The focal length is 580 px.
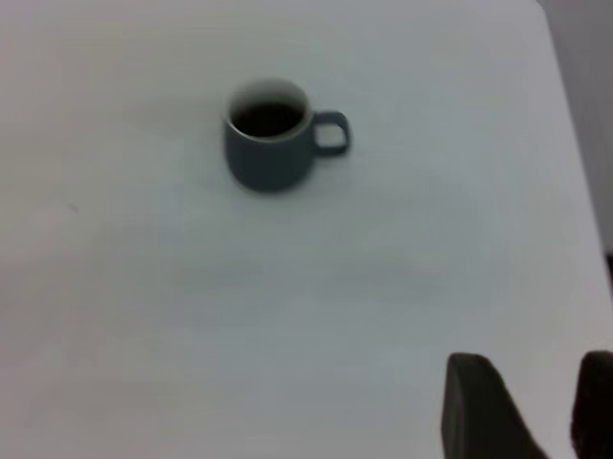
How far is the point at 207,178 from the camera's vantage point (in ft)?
1.970

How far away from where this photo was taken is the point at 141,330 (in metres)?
0.519

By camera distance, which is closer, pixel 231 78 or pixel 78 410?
pixel 78 410

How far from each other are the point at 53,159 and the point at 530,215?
0.490 metres

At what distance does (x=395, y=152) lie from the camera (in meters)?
0.624

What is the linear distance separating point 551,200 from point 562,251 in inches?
2.37

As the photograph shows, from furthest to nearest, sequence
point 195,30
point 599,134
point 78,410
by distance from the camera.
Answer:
point 599,134 → point 195,30 → point 78,410

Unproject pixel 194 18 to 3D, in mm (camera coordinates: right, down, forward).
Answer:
(-129, -262, 711)

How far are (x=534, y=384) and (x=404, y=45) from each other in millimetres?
414

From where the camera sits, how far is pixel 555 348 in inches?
20.66

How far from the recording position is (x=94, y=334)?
516mm

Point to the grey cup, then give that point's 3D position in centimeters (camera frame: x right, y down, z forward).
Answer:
(269, 158), at (-3.0, -7.1, 54.2)

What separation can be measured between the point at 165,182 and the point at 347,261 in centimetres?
20.3

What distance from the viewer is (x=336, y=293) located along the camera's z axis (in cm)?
54.4

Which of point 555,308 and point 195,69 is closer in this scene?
point 555,308

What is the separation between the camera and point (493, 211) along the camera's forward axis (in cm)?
59.2

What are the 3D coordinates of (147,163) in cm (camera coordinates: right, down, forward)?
(-15.9, -7.4, 60.7)

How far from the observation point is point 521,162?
624mm
